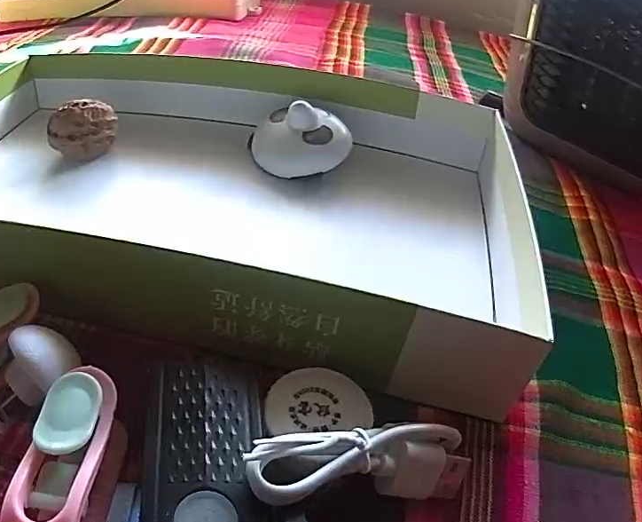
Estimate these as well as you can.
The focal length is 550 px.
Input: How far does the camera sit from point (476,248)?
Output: Somewhere near 8.4 inches.
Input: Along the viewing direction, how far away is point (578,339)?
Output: Roughly 7.3 inches.
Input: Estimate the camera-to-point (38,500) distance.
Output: 3.8 inches or so.
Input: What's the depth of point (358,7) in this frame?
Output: I'd estimate 20.3 inches.
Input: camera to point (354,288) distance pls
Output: Looks like 5.3 inches.
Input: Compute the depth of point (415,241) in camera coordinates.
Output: About 8.3 inches from the camera.
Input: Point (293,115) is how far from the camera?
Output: It's 9.1 inches away.
